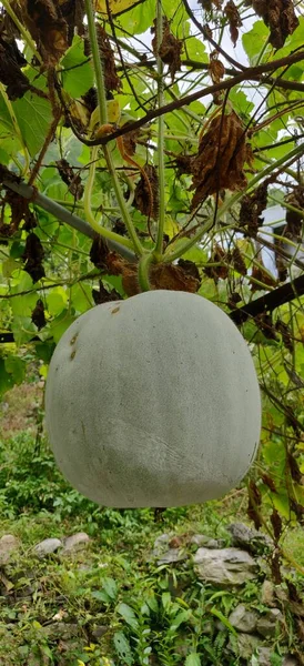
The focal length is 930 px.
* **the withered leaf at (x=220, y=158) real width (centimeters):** 6.4
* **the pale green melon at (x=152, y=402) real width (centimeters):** 25.5
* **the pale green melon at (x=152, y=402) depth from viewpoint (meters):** 1.051
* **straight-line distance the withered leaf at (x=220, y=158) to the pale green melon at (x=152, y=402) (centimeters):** 39.0
